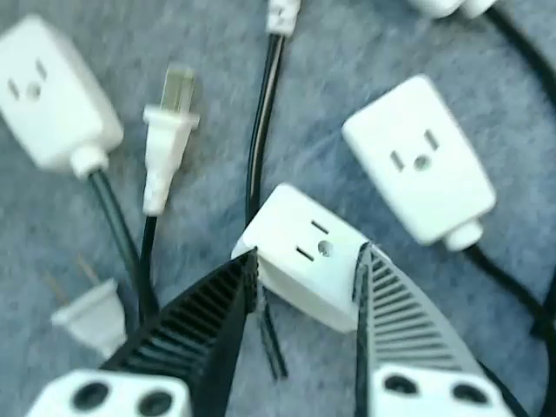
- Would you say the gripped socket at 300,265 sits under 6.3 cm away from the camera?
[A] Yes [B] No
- [B]
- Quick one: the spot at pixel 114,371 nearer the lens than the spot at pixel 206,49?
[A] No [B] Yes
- [B]
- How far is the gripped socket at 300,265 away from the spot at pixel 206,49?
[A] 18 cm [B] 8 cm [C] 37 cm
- [B]
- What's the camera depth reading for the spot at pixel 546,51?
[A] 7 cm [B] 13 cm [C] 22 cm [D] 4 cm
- [B]
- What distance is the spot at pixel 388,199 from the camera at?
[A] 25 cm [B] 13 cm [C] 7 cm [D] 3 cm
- [B]
